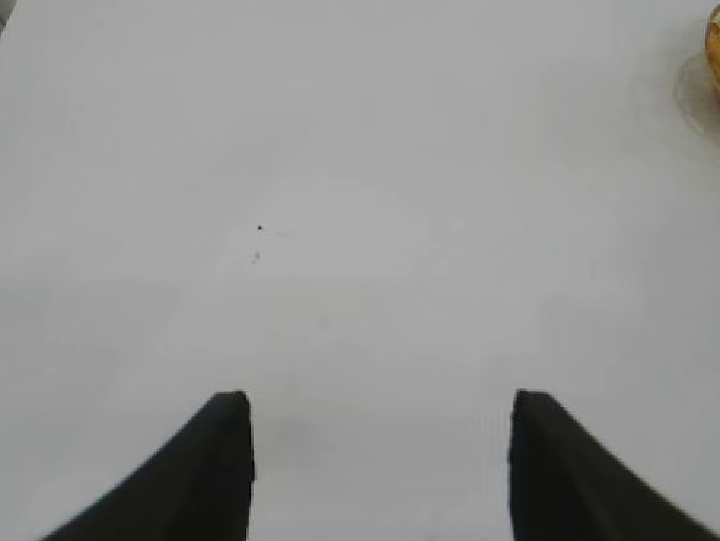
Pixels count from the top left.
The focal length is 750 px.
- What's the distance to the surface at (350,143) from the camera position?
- 49.0cm
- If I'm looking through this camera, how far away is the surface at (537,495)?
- 10.4cm
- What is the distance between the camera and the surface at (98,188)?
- 48.2cm
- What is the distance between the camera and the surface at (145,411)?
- 38.4cm
